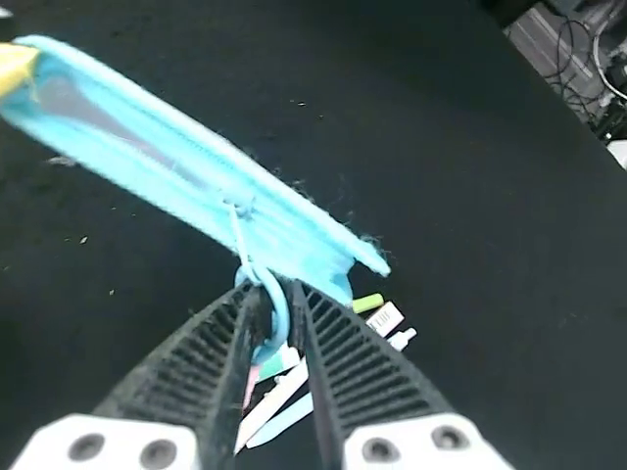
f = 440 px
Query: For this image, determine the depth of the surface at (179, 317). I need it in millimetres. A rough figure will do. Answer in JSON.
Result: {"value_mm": 303}
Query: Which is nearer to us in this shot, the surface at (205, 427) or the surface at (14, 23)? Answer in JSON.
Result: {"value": "surface at (205, 427)"}
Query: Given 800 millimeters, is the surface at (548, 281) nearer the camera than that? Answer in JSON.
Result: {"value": true}
